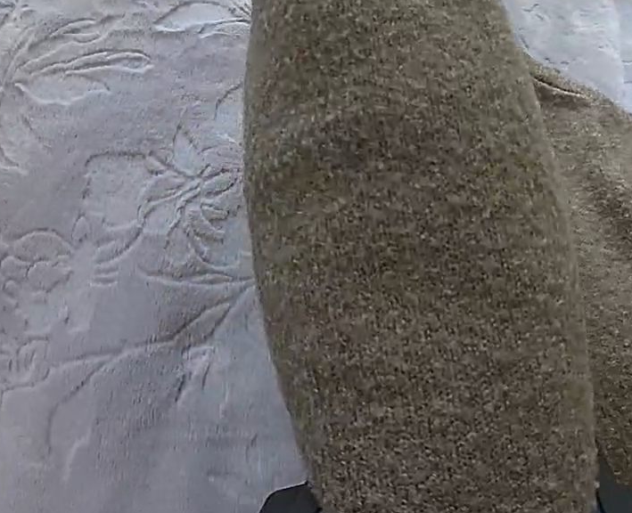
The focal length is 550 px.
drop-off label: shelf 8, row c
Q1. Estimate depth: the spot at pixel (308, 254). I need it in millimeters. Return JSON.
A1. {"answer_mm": 101}

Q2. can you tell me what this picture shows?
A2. a fuzzy grey-brown knit garment, close up, over a pale fabric with a raised floral pattern, with bits of something dark at the bottom edge.

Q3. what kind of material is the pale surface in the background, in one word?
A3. fabric

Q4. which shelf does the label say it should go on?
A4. shelf 8

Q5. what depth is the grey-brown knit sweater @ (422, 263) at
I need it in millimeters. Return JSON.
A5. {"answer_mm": 91}

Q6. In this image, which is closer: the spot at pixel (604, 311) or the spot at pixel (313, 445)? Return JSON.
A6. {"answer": "spot at pixel (313, 445)"}

